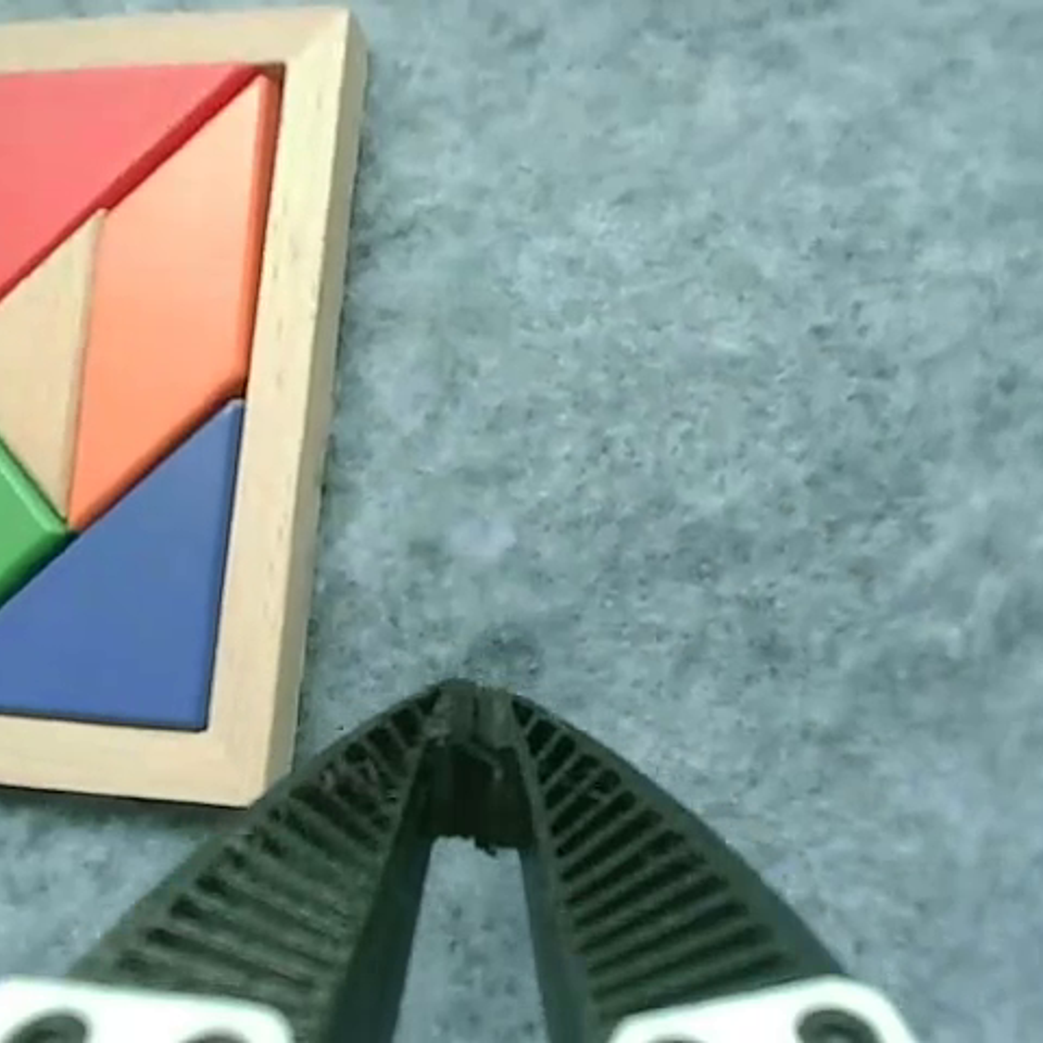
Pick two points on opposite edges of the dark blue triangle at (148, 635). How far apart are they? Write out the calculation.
Physical span ≈ 3.1 cm
Edge pixels: (68, 546), (208, 701)
Apparent span = sqrt((208 - 68)^2 + (701 - 546)^2) = 209 px
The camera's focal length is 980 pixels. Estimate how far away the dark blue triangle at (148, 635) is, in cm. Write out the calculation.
Depth = focal length * physical span / apparent span = 980 * 3.1 / 209 = 14.5 cm
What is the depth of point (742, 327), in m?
0.14
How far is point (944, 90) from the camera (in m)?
0.14
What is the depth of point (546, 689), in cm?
13.5
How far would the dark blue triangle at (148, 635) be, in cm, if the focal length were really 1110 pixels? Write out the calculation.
Depth = focal length * physical span / apparent span = 1110 * 3.1 / 209 = 16.5 cm
